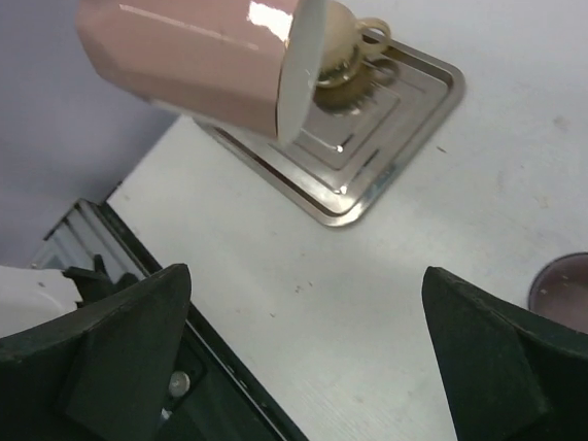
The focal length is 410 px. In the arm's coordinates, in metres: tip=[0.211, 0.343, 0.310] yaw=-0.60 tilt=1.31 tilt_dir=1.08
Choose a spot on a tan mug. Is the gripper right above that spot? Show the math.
Tan mug: at (218, 51)
Spot straight below the gripper: (423, 359)
Gap right in the picture ≈ -0.028 m
Gap up in the picture ≈ 0.095 m
Picture right, in the arm's axes = (cos(yaw), sin(yaw)) = (cos(-0.60), sin(-0.60)) = (0.825, -0.565)
Picture up, in the arm's axes = (-sin(yaw), cos(yaw)) = (0.565, 0.825)
Move = gap right × picture right + gap up × picture up = -0.028 × (0.825, -0.565) + 0.095 × (0.565, 0.825) = (0.031, 0.094) m
Goal = tip + move = (0.211, 0.343) + (0.031, 0.094) = (0.242, 0.437) m
Distance to move = √(0.031² + 0.094²) = 0.099 m
Lined up (within 0.02 m)? 0.099 ≥ 0.02, so no
